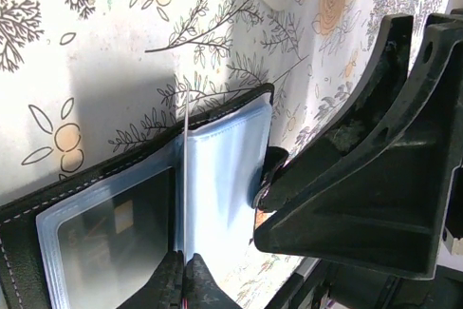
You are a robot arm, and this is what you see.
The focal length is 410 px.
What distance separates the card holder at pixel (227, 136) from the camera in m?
0.183 metres

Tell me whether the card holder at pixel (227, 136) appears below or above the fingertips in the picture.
above

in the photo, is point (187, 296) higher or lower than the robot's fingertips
lower

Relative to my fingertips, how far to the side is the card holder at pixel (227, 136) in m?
0.019 metres right

